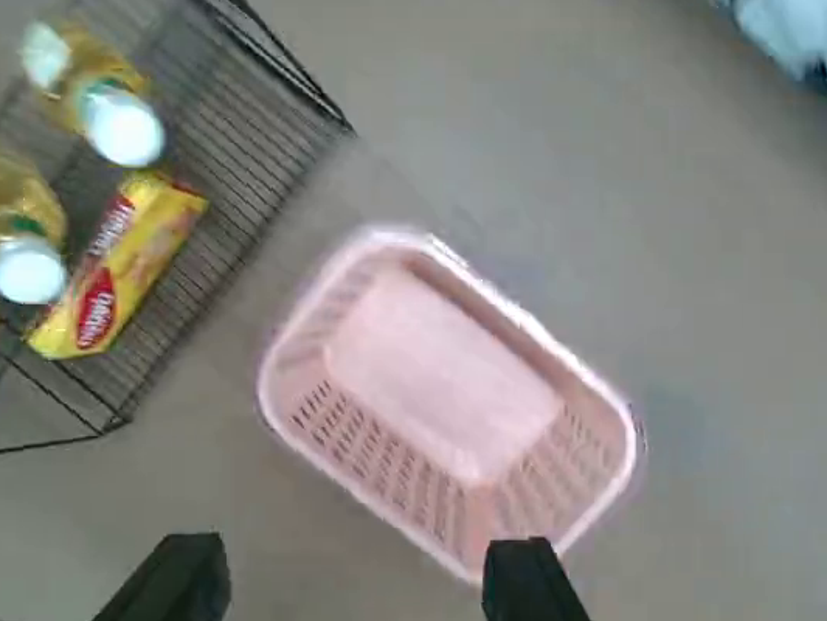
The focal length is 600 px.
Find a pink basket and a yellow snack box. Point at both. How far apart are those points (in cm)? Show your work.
Pink basket: at (424, 392), depth ≈ 63.3 cm
Yellow snack box: at (152, 213), depth ≈ 54.3 cm
Difference in the image plane ≈ 30.0 cm
Depth difference = 63.3 - 54.3 = 9.0 cm
Distance = sqrt(difference in the image plane^2 + depth difference^2) = sqrt(30.0^2 + 9.0^2) = 31.3 cm
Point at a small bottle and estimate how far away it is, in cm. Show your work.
Location: (93, 90)
Edge pixels: (66, 126), (121, 56)
Apparent size = sqrt((121 - 66)^2 + (126 - 56)^2) = 89 px
Real size ≈ 5.9 cm
Depth = focal length * real size / apparent size = 600 * 5.9 / 89 = 39.8 cm
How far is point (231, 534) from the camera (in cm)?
67.2
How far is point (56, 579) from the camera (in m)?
0.69
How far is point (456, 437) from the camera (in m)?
0.64
